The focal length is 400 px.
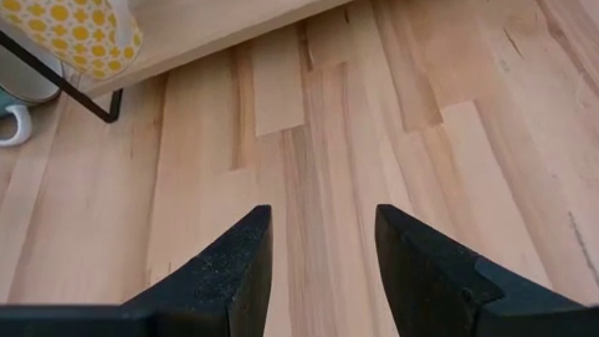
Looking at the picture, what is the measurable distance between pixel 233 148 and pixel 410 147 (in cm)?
13.9

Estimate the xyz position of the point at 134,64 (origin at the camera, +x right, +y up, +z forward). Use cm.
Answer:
(-14.4, 9.2, 34.6)

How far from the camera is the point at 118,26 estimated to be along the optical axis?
1.040 ft

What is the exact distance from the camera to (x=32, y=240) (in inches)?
13.99

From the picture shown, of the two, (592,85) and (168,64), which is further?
(168,64)

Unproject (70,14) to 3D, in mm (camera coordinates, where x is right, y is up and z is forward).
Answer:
(-168, 113, 285)

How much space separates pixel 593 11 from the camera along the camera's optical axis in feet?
0.905

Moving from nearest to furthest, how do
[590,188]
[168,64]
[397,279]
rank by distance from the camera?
1. [397,279]
2. [590,188]
3. [168,64]

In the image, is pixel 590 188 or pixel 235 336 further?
pixel 590 188

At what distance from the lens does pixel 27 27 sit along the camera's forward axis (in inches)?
11.19

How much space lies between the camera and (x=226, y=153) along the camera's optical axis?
1.070 feet

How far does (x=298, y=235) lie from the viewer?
0.273 meters

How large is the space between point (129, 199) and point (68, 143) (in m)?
0.122

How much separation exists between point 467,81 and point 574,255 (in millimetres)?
129

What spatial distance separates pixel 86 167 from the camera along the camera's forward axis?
0.376m

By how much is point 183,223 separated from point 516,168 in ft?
0.763

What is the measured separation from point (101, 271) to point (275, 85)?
20.5cm

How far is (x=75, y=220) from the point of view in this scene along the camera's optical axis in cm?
34.9

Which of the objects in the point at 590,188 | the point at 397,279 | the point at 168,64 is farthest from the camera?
the point at 168,64

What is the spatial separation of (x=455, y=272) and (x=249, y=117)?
0.927 ft

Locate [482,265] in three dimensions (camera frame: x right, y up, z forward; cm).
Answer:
(3.2, -1.7, 7.2)

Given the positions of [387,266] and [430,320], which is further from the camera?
[387,266]

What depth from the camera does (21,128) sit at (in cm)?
41.4
